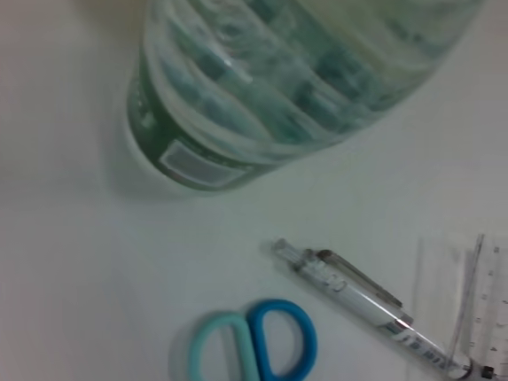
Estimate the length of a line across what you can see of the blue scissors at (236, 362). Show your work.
True span ≈ 5.1 cm
Edges: (189, 362), (314, 362)
Span in the image = 314 − 189 = 125 px
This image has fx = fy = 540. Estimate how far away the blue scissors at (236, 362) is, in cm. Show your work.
Depth = focal length × true span ÷ span in the image = 540 × 5.1 ÷ 125 = 22.0 cm
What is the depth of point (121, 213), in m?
0.208
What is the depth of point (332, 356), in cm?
22.2
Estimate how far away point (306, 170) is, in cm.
22.9
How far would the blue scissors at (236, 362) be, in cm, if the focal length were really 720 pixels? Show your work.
Depth = focal length × true span ÷ span in the image = 720 × 5.1 ÷ 125 = 29.4 cm
